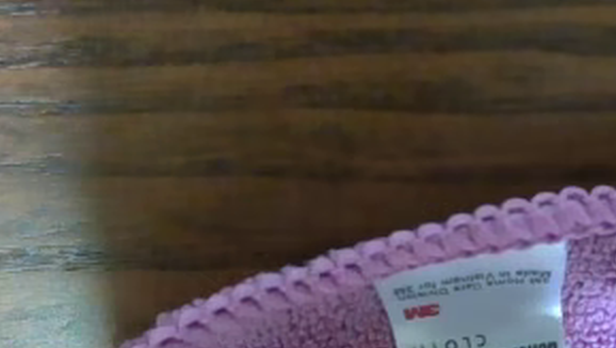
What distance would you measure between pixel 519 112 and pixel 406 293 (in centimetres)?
2.5

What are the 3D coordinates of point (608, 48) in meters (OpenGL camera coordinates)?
(0.035, 0.015, -0.078)

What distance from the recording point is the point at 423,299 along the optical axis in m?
0.079

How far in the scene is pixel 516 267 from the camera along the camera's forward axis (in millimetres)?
78

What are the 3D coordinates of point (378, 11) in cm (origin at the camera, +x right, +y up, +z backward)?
(0.8, 1.8, -7.8)

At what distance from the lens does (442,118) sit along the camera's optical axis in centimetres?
8.1

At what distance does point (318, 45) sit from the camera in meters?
0.080

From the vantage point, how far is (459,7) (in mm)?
78

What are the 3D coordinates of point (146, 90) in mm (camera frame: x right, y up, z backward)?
(-17, 9, -82)

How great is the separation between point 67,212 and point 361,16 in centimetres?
4.1

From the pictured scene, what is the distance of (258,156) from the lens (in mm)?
83

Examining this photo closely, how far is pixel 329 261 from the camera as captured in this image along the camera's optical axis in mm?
81

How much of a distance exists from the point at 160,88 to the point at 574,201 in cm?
4.9

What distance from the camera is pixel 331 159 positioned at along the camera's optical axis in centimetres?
8.2

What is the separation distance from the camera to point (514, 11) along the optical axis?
0.254 feet

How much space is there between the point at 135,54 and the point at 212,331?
32 millimetres
